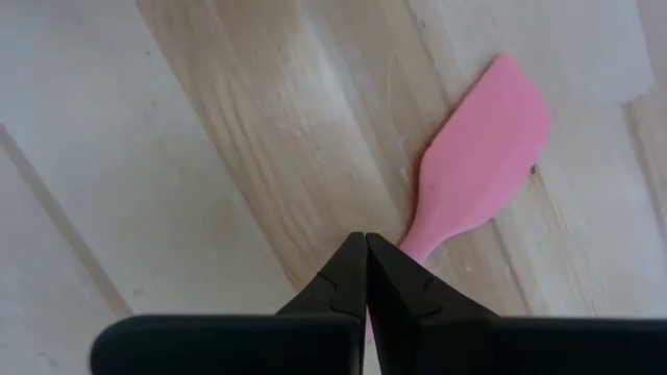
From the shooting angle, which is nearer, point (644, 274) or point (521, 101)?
point (521, 101)

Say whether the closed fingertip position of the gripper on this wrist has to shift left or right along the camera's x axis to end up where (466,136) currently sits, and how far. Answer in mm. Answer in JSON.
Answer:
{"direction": "right", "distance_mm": 38}

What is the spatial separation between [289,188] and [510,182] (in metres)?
0.085

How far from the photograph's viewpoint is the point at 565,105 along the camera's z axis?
0.134m

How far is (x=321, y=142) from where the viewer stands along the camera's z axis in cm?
11.0

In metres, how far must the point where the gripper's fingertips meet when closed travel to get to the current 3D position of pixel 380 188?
0.021

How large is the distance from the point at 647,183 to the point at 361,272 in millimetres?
156

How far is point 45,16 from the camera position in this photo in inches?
3.45

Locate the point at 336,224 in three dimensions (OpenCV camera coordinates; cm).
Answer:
(0.1, 1.2, 11.4)

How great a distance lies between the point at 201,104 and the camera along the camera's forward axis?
0.099 metres

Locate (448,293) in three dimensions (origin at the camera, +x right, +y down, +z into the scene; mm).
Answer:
(22, 20, 64)

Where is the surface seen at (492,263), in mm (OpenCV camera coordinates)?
(62, 29, 132)

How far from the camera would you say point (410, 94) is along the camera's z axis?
4.58 inches

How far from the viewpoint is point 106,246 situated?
96 millimetres

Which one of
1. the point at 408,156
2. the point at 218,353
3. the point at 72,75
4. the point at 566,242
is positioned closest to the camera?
the point at 218,353

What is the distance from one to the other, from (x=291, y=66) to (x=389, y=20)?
0.037m

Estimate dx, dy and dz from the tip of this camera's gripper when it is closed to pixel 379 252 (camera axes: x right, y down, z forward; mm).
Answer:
(1, -2, -25)

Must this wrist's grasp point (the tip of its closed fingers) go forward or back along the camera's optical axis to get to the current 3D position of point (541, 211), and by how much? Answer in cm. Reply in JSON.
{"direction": "forward", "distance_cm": 2.7}

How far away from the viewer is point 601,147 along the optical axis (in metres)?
0.141

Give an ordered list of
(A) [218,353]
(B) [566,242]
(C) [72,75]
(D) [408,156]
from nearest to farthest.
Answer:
(A) [218,353]
(C) [72,75]
(D) [408,156]
(B) [566,242]

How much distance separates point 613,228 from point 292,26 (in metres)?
0.158

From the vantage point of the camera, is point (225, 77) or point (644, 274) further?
point (644, 274)

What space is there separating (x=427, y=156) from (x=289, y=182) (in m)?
0.050

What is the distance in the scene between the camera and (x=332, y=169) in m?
0.112

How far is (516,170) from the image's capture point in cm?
13.1

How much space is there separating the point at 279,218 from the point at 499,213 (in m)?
0.085

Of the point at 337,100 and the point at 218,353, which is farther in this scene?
the point at 337,100
